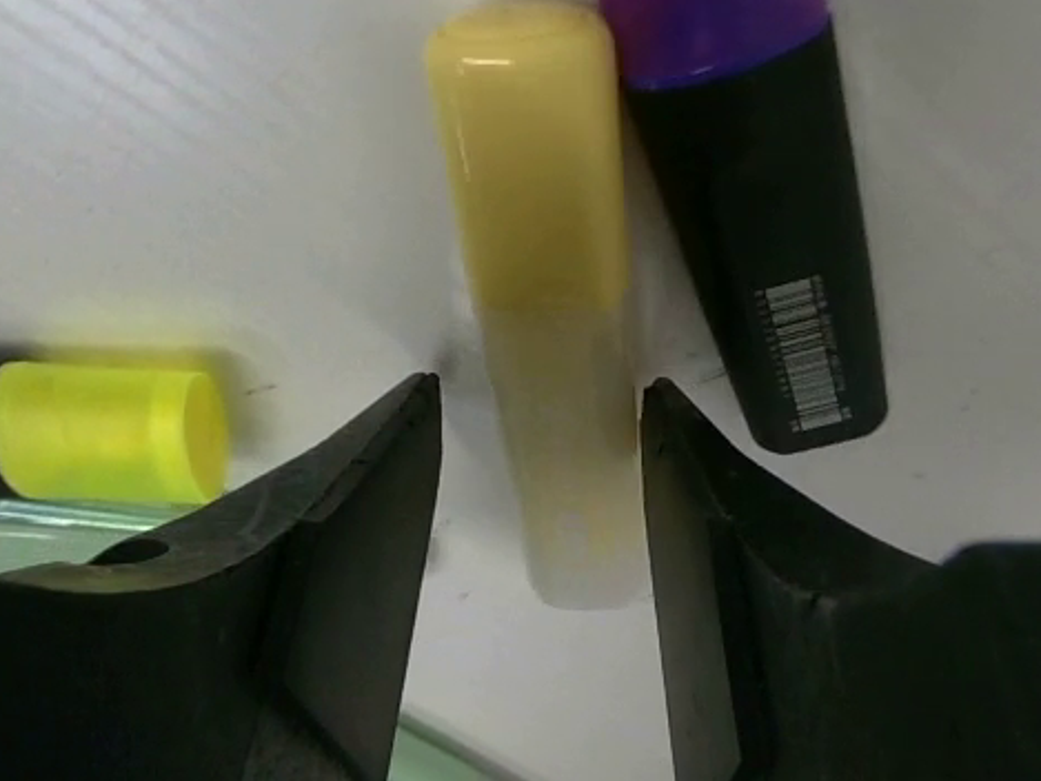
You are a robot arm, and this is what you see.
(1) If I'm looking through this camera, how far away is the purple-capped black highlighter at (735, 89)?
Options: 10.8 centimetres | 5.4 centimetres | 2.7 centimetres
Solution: 10.8 centimetres
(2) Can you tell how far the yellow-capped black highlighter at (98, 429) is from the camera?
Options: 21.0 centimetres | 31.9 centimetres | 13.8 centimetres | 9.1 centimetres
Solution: 13.8 centimetres
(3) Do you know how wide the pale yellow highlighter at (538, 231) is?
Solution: 2.3 centimetres
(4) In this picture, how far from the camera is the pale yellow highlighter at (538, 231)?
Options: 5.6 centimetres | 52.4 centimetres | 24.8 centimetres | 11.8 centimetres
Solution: 11.8 centimetres
